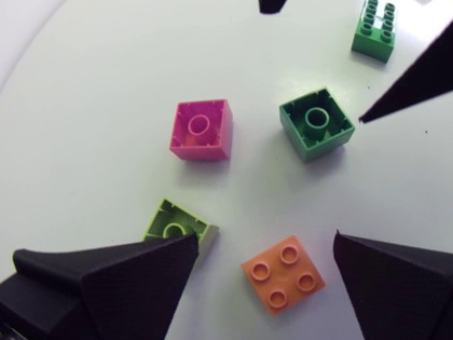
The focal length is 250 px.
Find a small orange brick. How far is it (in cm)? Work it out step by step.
Position in the image: (283, 273)
Opposite edges: (255, 292), (310, 258)
Apparent size = sqrt((310 - 255)^2 + (292 - 258)^2) = 65 px
Real size ≈ 3.1 cm
Depth = focal length * real size / apparent size = 250 * 3.1 / 65 = 11.9 cm
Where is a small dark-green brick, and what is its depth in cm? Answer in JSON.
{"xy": [317, 121], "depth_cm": 13.9}
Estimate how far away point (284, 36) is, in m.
0.176
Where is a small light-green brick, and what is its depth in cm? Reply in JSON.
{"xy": [179, 226], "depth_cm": 12.1}
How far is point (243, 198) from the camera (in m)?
0.143
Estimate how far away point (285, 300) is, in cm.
10.6
